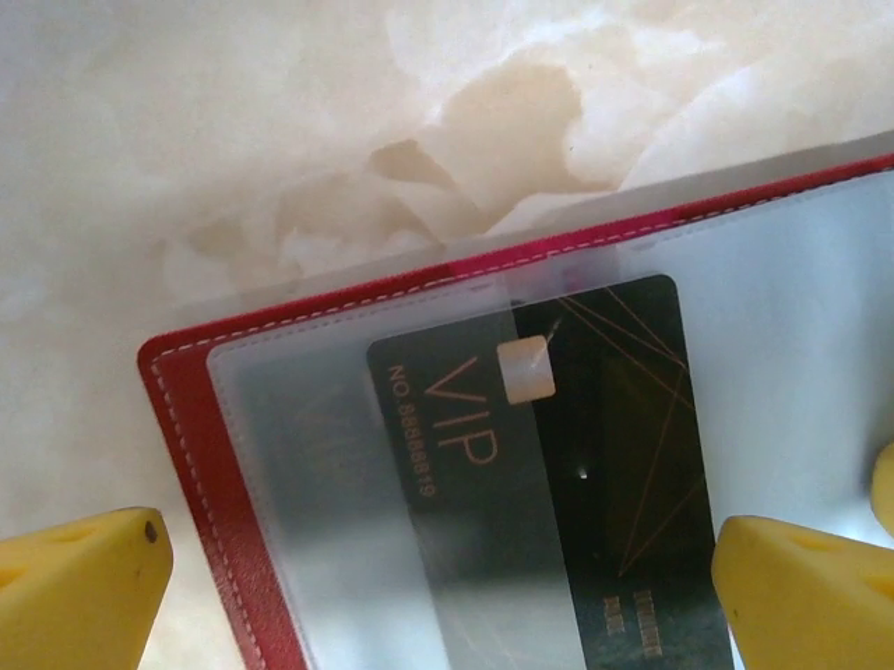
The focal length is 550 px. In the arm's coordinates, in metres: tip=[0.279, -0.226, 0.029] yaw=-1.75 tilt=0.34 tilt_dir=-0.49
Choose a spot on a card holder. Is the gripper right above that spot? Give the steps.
Card holder: pixel (337, 429)
Spot straight below the gripper: (438, 523)
Error right in the picture ≈ -0.018 m
Error up in the picture ≈ 0.017 m
Picture right, in the arm's axes = (cos(yaw), sin(yaw)) = (cos(-1.75), sin(-1.75)) = (-0.178, -0.984)
Picture up, in the arm's axes = (-sin(yaw), cos(yaw)) = (0.984, -0.178)
Move = error right * picture right + error up * picture up = -0.018 * (-0.178, -0.984) + 0.017 * (0.984, -0.178) = (0.020, 0.015) m
New position = tip + move = (0.279, -0.226) + (0.020, 0.015) = (0.299, -0.211) m
Distance to move = sqrt(0.020^2 + 0.015^2) = 0.025 m
Lined up (within 0.02 m)? 0.025 >= 0.02, so no
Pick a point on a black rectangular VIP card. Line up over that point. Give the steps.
Black rectangular VIP card: pixel (541, 418)
Spot straight below the gripper: (438, 523)
Error right in the picture ≈ 0.018 m
Error up in the picture ≈ 0.019 m
Picture right, in the arm's axes = (cos(yaw), sin(yaw)) = (cos(-1.75), sin(-1.75)) = (-0.178, -0.984)
Picture up, in the arm's axes = (-sin(yaw), cos(yaw)) = (0.984, -0.178)
Move = error right * picture right + error up * picture up = 0.018 * (-0.178, -0.984) + 0.019 * (0.984, -0.178) = (0.015, -0.021) m
New position = tip + move = (0.279, -0.226) + (0.015, -0.021) = (0.294, -0.247) m
Distance to move = sqrt(0.015^2 + (-0.021)^2) = 0.026 m
Lined up already (within 0.02 m)? 0.026 >= 0.02, so no
